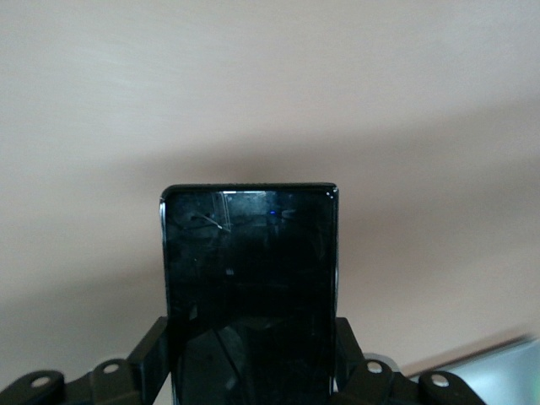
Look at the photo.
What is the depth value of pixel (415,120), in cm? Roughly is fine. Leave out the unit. 28
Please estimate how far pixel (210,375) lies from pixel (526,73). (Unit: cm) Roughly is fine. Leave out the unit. 35
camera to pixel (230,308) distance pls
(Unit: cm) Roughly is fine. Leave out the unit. 13
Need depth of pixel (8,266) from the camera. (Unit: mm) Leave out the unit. 240
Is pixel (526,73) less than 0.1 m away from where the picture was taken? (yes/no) no
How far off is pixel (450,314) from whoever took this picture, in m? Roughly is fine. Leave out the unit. 0.35
